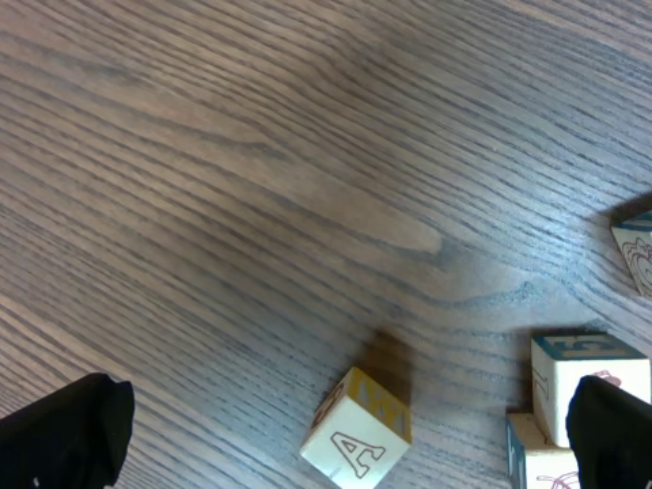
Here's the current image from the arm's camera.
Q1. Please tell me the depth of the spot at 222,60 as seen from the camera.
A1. 7.4 inches

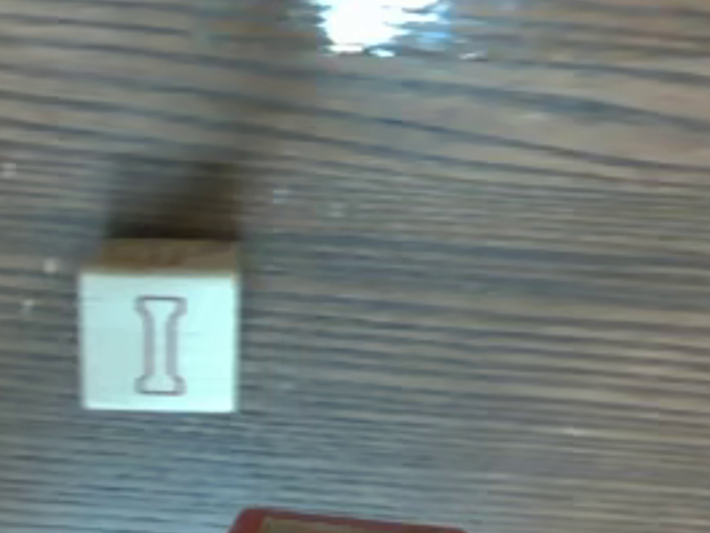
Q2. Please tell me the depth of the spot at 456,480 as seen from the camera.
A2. 8.4 inches

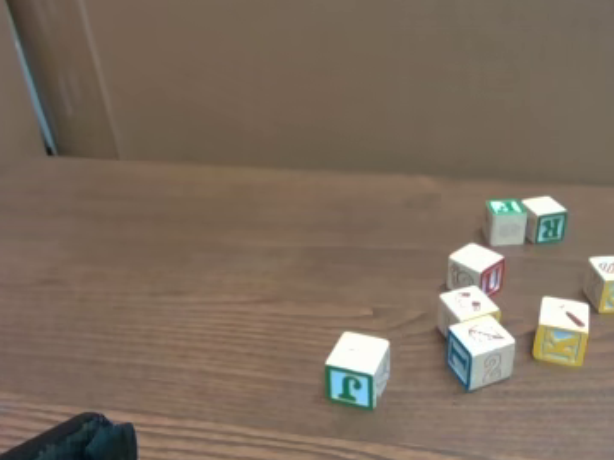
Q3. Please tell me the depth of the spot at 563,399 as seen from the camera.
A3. 12.1 inches

